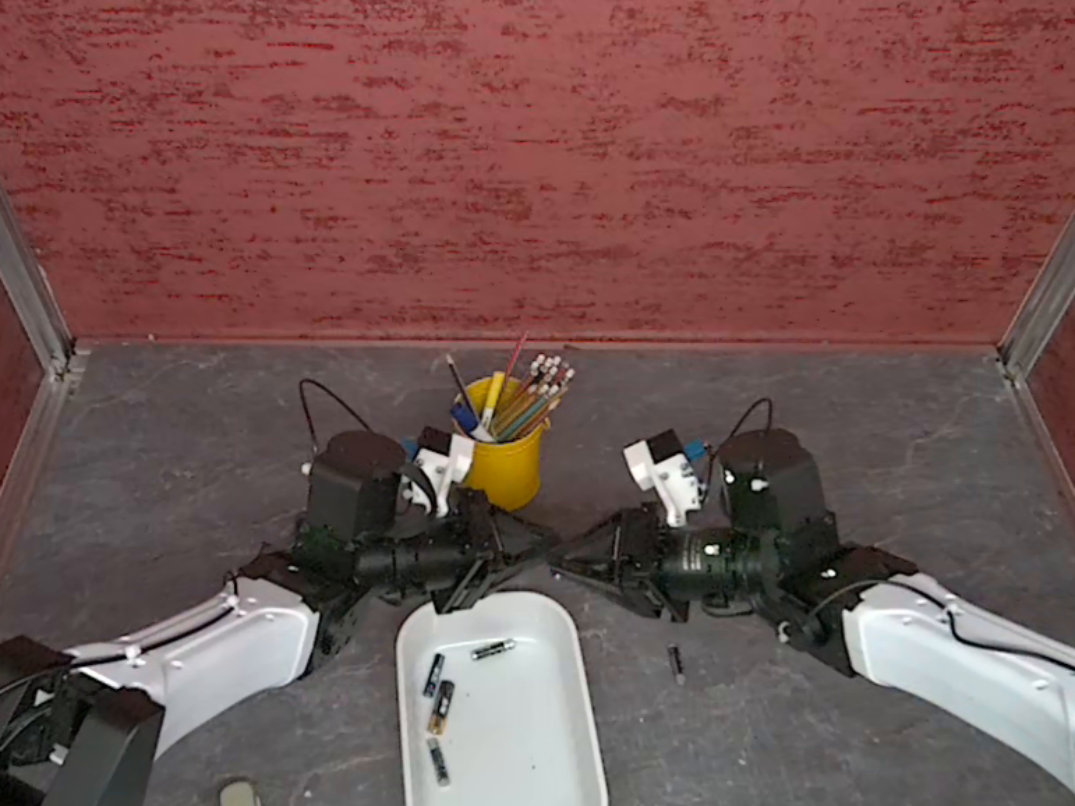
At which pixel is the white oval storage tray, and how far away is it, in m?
(494, 692), 0.944 m
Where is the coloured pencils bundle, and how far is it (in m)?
(519, 398), 0.989 m
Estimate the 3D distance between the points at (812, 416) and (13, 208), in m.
0.93
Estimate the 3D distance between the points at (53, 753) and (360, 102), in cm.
71.1
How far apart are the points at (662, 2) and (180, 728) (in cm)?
75.1
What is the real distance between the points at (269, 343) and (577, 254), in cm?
39.4
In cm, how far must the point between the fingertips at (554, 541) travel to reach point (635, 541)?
8.8
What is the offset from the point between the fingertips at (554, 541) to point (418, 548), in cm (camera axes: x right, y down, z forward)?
-10.7, -0.3, -8.4
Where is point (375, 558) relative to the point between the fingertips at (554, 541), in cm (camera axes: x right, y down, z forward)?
-13.9, 0.3, -9.7
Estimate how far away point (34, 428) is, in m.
1.21
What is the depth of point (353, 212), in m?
1.12
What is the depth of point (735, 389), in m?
1.20
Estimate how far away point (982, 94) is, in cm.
100.6
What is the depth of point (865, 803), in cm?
88.9
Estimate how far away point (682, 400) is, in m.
1.19
